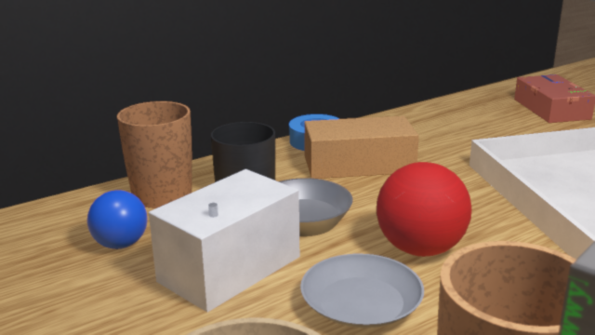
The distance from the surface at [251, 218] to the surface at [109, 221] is 4.3 inches.
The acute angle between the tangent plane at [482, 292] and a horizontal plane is 88 degrees.
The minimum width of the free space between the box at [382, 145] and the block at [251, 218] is 4.2 inches.
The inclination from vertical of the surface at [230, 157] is 0 degrees.
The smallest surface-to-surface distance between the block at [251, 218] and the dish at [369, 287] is 1.2 inches.
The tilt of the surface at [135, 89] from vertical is 0 degrees.
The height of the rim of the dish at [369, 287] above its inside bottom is 0.4 inches.
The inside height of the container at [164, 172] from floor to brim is 2.7 inches.
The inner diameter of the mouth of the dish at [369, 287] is 2.9 inches.
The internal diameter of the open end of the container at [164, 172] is 2.1 inches.
